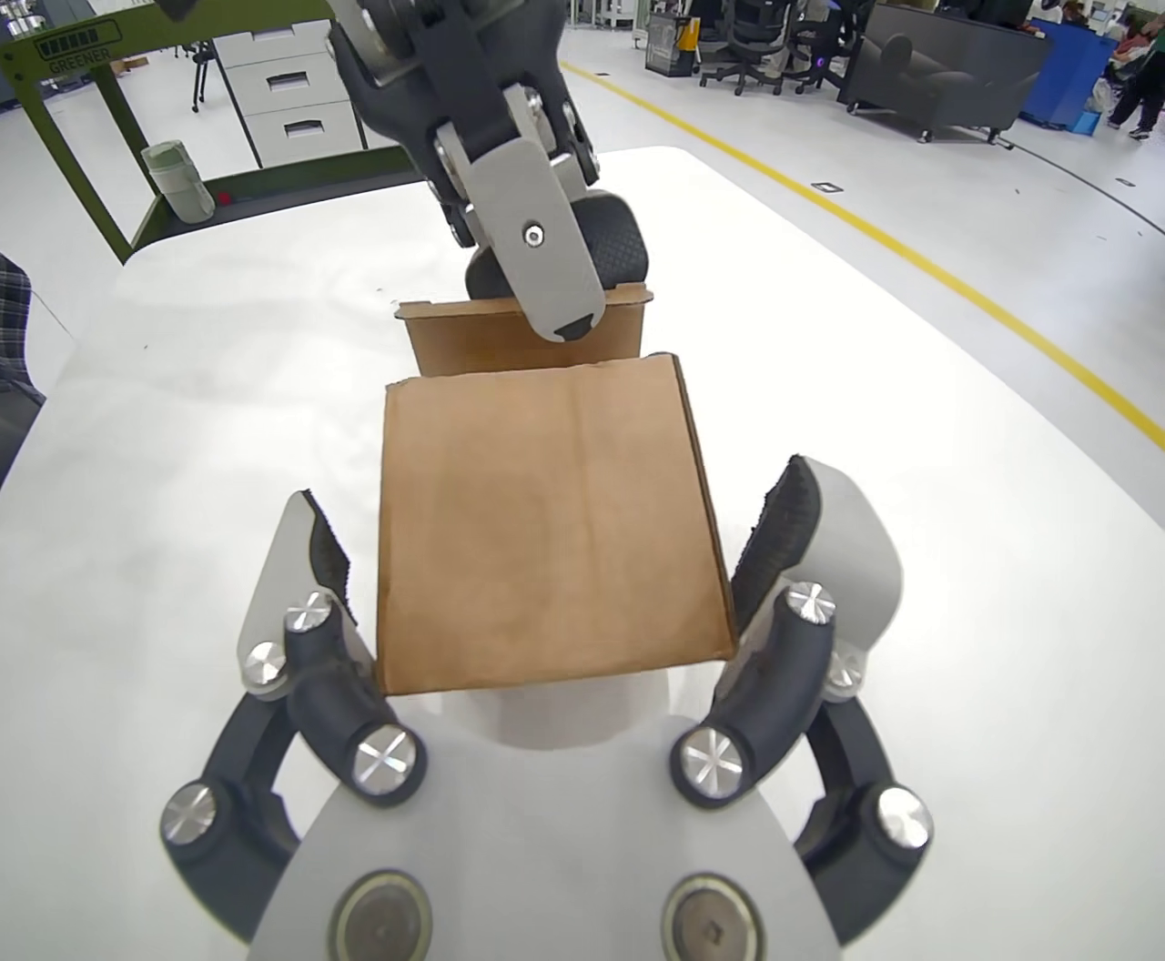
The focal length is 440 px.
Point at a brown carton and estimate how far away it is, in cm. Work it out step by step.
Location: (548, 525)
Edge pixels: (381, 539), (711, 508)
Apparent size = √((711 - 381)² + (539 - 508)²) = 331 px
True size ≈ 7.7 cm
Depth = focal length · true size / apparent size = 440 · 7.7 / 331 = 10.2 cm
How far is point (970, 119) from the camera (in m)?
2.913
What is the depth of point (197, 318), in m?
0.326
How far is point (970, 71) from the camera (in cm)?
262.7
